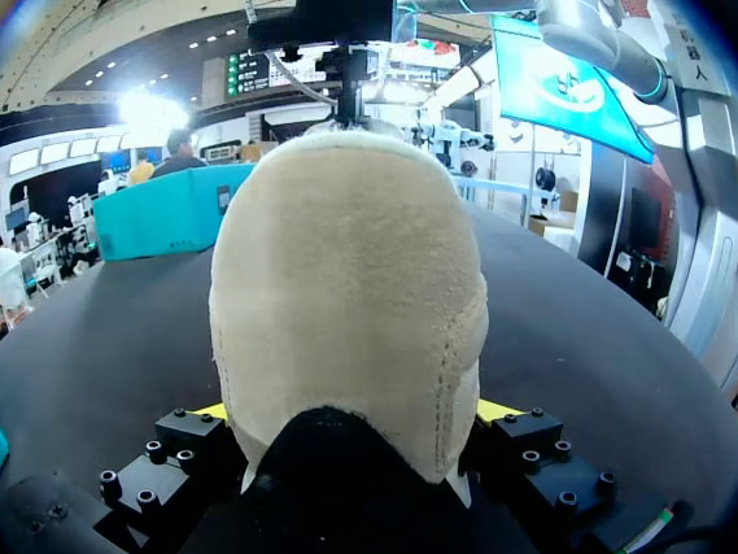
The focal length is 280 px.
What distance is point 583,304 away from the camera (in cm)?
23.8

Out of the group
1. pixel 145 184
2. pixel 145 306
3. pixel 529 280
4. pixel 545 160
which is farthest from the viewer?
pixel 545 160

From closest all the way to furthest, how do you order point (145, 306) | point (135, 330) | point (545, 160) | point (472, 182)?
point (135, 330) → point (145, 306) → point (472, 182) → point (545, 160)

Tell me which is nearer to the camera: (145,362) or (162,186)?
(145,362)

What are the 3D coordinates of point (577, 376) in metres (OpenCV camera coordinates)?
(0.148, 0.067, 0.142)

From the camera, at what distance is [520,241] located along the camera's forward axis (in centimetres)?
45.1

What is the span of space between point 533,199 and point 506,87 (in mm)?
1568

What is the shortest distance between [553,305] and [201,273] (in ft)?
1.362

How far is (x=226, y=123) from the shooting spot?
202.95 inches

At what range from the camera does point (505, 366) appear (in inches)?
6.33

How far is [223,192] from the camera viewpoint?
0.452m

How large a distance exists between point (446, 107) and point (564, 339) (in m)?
5.943

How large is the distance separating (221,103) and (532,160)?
665.4cm

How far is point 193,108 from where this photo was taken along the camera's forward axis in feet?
15.380

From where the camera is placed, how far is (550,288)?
0.272 m

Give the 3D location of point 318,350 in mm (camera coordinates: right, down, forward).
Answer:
(-10, 15, 54)

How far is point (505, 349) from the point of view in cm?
17.7

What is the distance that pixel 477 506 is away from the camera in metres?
0.072

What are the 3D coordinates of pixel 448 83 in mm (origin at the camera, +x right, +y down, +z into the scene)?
(1667, -4055, 4516)

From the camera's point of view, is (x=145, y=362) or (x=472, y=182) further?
(x=472, y=182)

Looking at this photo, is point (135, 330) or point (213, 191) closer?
point (135, 330)

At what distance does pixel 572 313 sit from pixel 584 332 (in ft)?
0.117

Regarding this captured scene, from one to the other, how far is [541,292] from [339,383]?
28.9cm
